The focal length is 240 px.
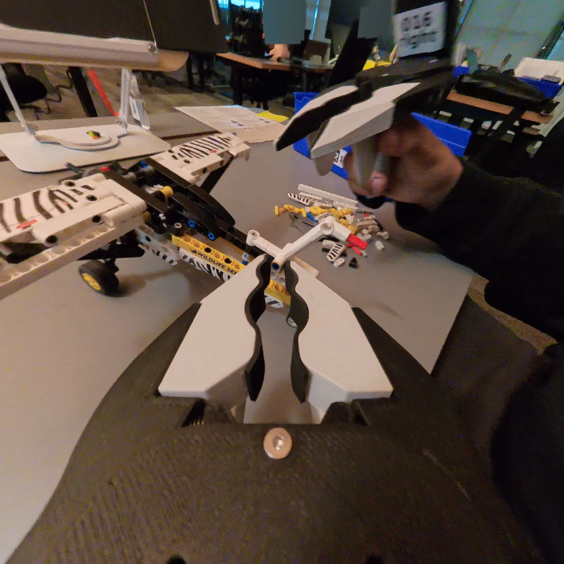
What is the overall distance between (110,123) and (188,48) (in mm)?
255

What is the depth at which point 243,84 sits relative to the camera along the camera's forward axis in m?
2.205

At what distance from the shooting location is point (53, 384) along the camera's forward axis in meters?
0.158

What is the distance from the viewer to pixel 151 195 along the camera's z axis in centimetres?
15.1

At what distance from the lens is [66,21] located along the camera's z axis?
0.275 metres

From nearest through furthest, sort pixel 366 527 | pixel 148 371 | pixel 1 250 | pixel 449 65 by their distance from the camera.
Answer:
1. pixel 366 527
2. pixel 148 371
3. pixel 1 250
4. pixel 449 65

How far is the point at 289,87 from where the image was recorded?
2373 mm

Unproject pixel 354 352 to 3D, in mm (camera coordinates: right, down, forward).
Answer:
(23, 22, 75)

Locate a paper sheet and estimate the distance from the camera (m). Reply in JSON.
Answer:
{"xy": [232, 120], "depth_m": 0.637}

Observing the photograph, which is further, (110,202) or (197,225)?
(197,225)

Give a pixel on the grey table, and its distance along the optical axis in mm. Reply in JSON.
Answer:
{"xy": [381, 290], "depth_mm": 265}

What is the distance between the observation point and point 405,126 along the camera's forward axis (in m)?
0.197

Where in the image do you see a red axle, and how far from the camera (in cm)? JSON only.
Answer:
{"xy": [357, 241], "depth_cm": 25.8}

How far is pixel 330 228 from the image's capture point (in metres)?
0.128

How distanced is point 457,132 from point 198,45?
486mm

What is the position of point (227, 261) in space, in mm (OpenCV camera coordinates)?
(-38, -14, 163)

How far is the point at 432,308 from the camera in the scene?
25.6 centimetres

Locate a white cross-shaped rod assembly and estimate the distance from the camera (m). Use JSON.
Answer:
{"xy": [305, 239], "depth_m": 0.135}

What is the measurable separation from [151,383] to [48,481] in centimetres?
13.3

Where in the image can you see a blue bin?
(439,131)

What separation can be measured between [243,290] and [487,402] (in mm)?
302

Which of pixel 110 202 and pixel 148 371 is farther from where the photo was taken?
pixel 110 202
